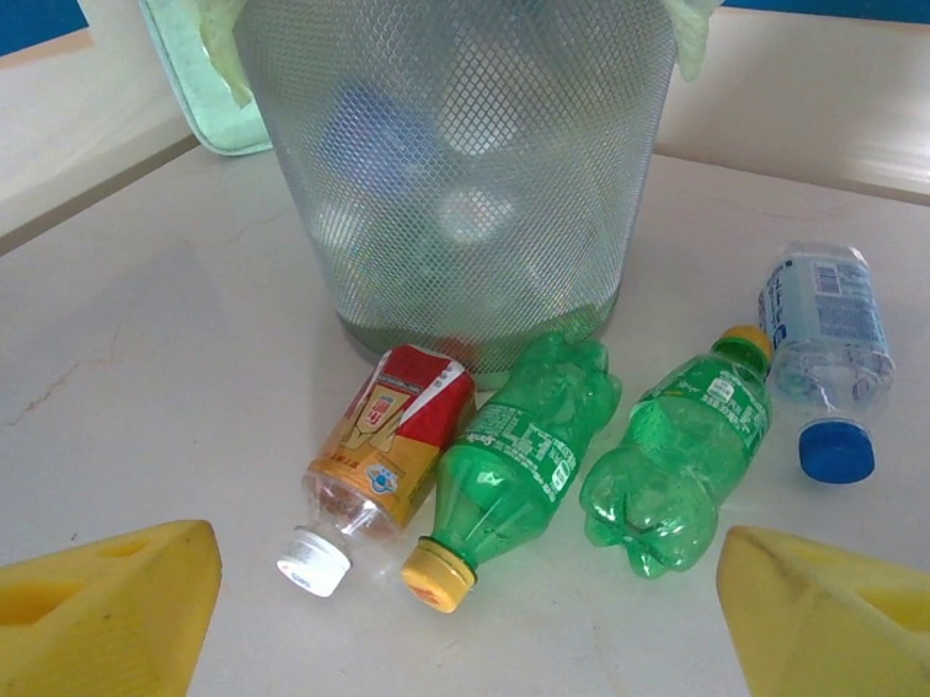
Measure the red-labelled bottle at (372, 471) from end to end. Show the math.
Real size ≈ 13.4 cm
Opposite edges: (307, 589), (439, 354)
Size in pixels = sqrt((439 - 307)^2 + (589 - 354)^2) = 270 px
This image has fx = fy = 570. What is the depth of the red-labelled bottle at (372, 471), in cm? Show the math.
Distance = focal length * real size / size in pixels = 570 * 13.4 / 270 = 28.3 cm
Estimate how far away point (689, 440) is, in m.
0.270
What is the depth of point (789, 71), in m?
0.502
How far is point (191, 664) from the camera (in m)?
0.087
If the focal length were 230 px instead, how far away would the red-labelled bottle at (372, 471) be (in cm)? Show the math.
Distance = focal length * real size / size in pixels = 230 * 13.4 / 270 = 11.4 cm
